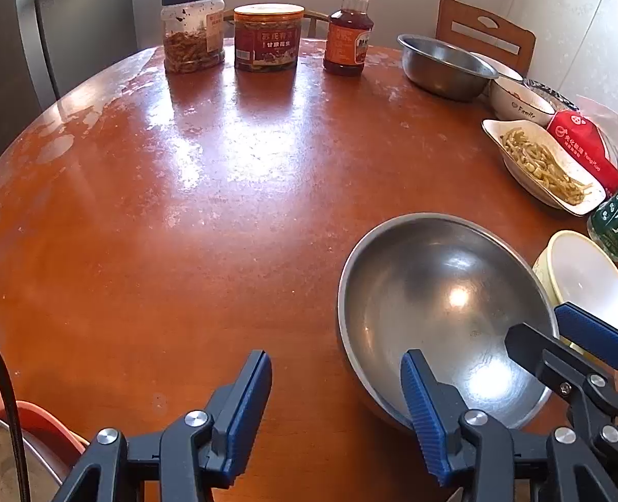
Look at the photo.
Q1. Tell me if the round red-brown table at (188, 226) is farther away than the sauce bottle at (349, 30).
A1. No

